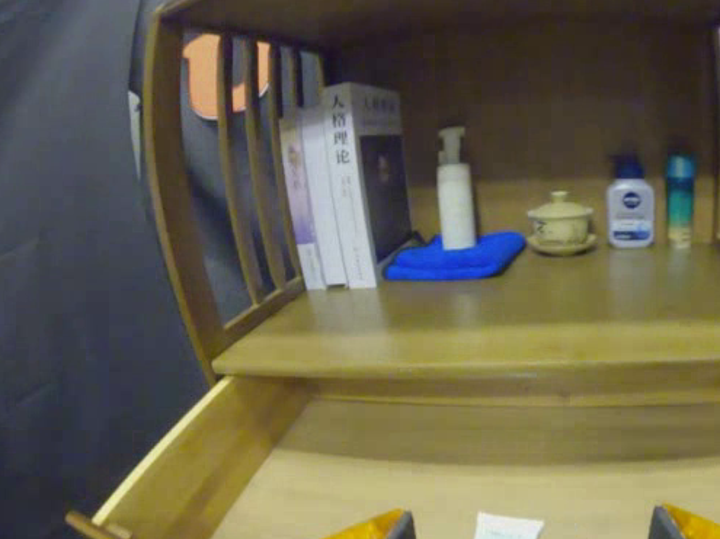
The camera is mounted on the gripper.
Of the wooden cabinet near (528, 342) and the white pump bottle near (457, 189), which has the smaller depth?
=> The wooden cabinet
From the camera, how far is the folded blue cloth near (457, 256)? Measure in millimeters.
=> 523 mm
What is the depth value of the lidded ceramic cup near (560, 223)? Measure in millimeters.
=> 514 mm
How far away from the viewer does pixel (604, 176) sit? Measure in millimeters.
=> 542 mm
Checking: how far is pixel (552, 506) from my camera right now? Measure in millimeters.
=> 286 mm
